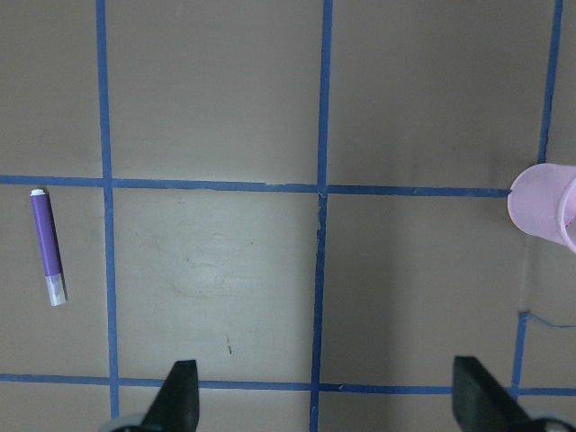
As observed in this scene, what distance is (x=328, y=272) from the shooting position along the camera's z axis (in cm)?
48.2

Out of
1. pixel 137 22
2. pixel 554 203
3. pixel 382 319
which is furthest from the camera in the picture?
pixel 382 319

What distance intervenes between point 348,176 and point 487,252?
0.598 ft

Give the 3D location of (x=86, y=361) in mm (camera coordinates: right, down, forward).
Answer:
(-243, 172, 498)

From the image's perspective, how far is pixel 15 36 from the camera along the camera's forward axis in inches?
17.53

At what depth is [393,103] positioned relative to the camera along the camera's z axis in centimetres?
45.4

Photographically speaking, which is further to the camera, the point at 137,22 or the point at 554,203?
the point at 137,22

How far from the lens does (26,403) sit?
50.7cm

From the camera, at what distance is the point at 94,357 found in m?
0.498

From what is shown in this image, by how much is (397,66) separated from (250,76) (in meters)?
0.158

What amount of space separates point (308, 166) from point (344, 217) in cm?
7.0

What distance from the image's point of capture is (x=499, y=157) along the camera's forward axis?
46.2cm

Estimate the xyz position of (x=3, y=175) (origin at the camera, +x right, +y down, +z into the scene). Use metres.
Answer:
(-0.322, -0.048, 0.467)

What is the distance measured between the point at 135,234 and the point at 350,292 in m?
0.256

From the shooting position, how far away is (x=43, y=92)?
1.488 feet

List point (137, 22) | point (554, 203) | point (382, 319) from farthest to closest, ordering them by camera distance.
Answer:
point (382, 319) → point (137, 22) → point (554, 203)

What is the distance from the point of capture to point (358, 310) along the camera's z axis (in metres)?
0.489

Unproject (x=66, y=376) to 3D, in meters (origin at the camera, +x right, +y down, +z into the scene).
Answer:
(-0.270, 0.192, 0.501)

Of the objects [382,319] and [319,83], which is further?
[382,319]

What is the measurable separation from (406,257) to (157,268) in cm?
28.6

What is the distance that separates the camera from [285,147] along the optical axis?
46.2cm

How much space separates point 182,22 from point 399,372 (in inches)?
18.33

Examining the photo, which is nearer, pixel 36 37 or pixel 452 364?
pixel 36 37
